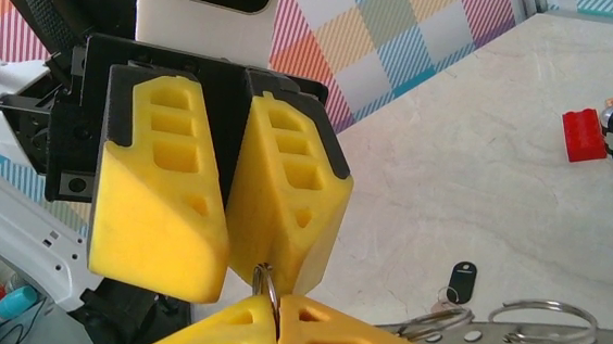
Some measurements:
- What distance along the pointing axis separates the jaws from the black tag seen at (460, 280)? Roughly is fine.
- Still 0.25 m.
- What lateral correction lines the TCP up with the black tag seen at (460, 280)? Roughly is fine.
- Close to 0.18 m to the right.
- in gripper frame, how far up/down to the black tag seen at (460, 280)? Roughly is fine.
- You'd move 0.21 m down.
